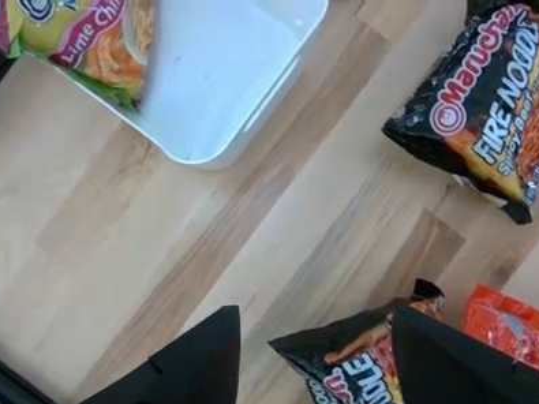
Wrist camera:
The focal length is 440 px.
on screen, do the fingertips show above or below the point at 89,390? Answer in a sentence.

In the picture, the fingertips are above the point at 89,390.

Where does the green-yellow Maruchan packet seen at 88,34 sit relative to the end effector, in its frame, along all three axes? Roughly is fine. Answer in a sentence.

The arm brings its fingertips to the green-yellow Maruchan packet seen at 88,34 by translating the gripper 13 cm to the left, 9 cm up and 20 cm forward.

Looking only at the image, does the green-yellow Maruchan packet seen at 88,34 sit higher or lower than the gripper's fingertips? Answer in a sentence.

In the image, the green-yellow Maruchan packet seen at 88,34 appears higher than the gripper's fingertips.

